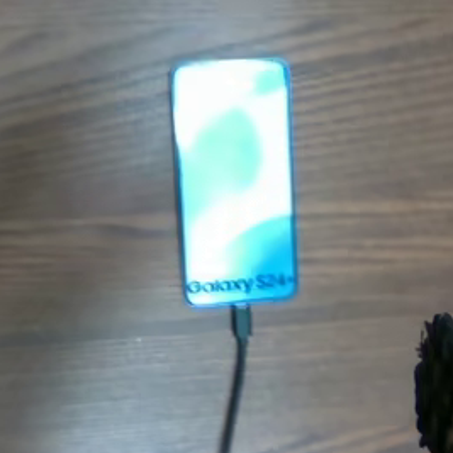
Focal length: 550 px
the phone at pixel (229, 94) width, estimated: 0.08 metres
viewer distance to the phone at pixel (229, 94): 0.35 metres
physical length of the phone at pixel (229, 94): 0.16 metres
